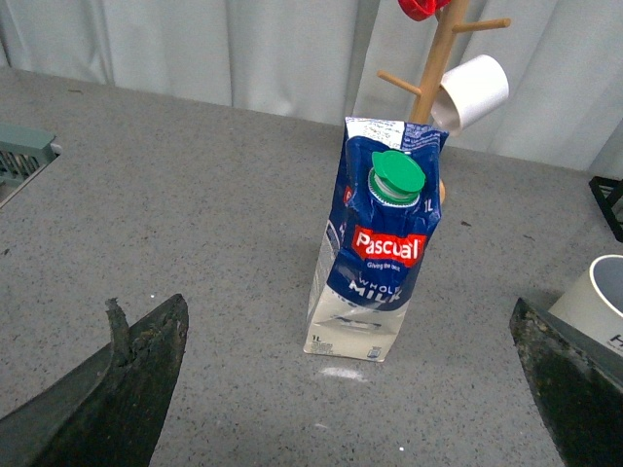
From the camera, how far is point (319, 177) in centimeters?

53.1 centimeters

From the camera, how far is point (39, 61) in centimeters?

64.1 centimeters

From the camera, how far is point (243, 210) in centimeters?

46.9 centimeters

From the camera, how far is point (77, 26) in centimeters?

59.4 centimeters

